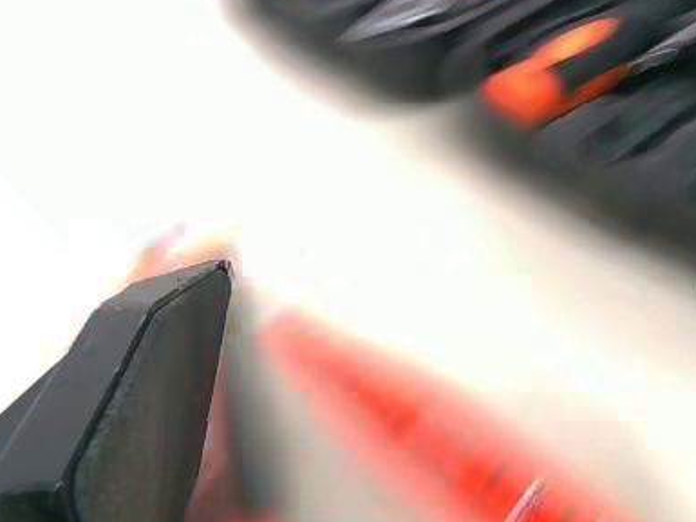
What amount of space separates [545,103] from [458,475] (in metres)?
0.115

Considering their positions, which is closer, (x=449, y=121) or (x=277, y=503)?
(x=277, y=503)

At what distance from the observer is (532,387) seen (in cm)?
15.7

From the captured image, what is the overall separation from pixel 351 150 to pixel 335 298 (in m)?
0.065

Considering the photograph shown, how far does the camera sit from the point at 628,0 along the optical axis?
238mm

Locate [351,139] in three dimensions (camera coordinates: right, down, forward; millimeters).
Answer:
(1, -40, 239)

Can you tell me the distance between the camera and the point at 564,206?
20.0 cm

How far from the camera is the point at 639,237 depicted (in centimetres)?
18.7

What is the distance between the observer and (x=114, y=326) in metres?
0.076

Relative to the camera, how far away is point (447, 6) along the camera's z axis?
0.252m

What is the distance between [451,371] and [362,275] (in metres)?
0.041

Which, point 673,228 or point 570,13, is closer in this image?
point 673,228

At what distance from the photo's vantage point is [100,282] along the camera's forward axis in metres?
0.209

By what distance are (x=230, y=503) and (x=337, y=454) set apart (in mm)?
24

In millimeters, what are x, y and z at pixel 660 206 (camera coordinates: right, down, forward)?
(74, -13, 163)

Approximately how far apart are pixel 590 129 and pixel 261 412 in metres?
0.116

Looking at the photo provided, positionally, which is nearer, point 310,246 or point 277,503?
point 277,503

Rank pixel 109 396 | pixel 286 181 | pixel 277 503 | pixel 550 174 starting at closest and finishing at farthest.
pixel 109 396, pixel 277 503, pixel 550 174, pixel 286 181

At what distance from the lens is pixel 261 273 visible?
201 millimetres

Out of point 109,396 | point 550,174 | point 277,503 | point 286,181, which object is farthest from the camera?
point 286,181

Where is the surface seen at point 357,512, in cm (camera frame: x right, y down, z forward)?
(0.2, 5.1, 14.4)

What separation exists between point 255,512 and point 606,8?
0.200 metres

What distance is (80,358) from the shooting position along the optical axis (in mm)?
72
